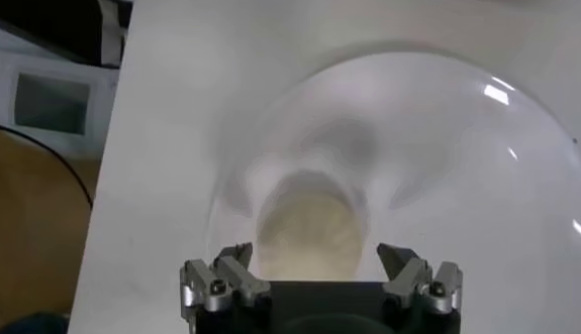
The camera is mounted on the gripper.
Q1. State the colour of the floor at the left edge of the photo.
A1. The floor there is brown.

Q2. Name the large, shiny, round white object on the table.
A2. A plate

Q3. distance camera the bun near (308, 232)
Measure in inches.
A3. ~10.5 inches

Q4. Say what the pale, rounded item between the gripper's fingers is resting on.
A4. On a white plate

